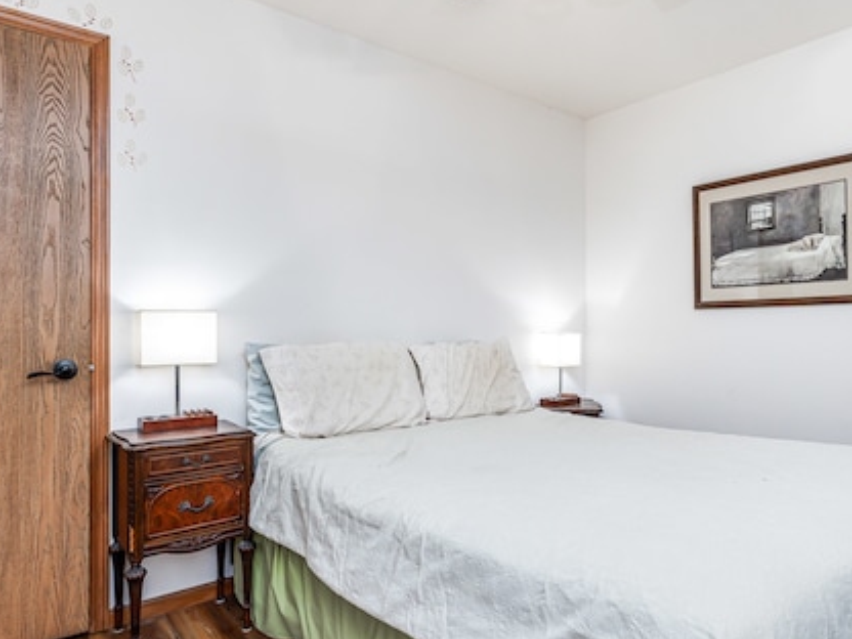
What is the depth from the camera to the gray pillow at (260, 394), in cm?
253.9
